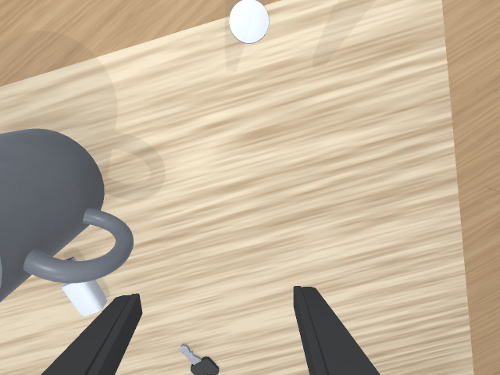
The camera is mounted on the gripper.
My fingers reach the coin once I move 12 mm right, 98 mm up and 126 mm forward.
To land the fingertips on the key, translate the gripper 29 mm left, 154 mm down and 125 mm forward.
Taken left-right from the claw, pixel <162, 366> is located 61 mm left.
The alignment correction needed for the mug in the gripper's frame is 88 mm left and 2 mm up.
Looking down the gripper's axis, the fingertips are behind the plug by 114 mm.
